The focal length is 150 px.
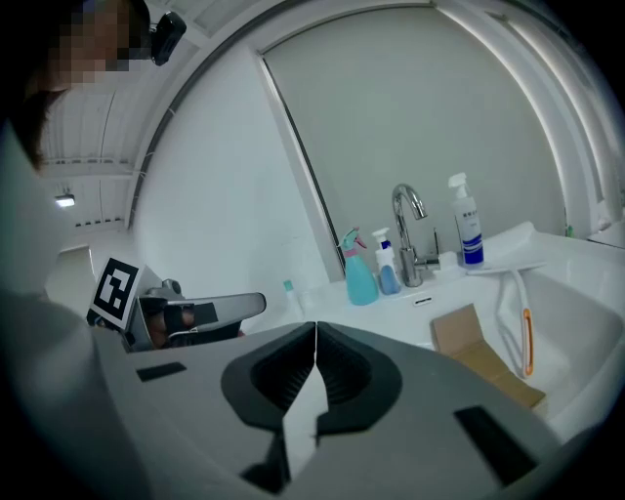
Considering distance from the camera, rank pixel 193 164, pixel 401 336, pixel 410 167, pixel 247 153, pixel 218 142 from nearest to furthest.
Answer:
pixel 401 336 < pixel 410 167 < pixel 247 153 < pixel 218 142 < pixel 193 164

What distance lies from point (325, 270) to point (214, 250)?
637mm

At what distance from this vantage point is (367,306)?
14.08 inches

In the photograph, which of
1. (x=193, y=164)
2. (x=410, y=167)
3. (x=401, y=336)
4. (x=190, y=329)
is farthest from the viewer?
(x=193, y=164)

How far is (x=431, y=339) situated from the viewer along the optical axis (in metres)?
0.27

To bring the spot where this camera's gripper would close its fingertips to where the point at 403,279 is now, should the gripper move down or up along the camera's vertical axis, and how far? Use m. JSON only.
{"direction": "down", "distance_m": 0.030}

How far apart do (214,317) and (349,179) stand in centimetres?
64.9

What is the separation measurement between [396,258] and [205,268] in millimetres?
999

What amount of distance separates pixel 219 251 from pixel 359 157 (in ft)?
2.72

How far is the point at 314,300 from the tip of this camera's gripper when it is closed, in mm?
398

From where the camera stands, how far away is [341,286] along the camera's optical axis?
47.9cm

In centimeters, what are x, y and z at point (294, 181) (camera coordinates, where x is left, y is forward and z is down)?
(7.0, 49.9, -24.4)

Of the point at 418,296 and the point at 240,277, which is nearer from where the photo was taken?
the point at 418,296

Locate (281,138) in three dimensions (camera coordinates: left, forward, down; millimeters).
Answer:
(126, 492, -435)

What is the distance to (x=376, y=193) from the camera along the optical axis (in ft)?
1.85

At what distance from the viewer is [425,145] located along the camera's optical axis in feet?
1.48

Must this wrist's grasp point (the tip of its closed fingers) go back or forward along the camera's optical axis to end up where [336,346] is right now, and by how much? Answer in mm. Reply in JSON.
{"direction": "back", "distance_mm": 30}

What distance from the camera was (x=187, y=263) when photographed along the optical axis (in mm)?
885

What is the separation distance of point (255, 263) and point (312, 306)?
1.075 ft

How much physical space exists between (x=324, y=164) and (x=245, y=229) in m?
0.46

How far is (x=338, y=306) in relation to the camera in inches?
16.40

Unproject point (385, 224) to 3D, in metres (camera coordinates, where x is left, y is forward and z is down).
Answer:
(-0.297, 0.574, -0.104)

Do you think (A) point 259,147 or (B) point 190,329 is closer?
(B) point 190,329

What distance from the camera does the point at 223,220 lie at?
66.4 cm

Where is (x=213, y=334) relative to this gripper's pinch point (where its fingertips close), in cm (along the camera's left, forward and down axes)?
(9.7, 1.6, 3.6)

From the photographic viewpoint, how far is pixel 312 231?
1.660 feet

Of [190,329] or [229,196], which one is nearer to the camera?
[190,329]
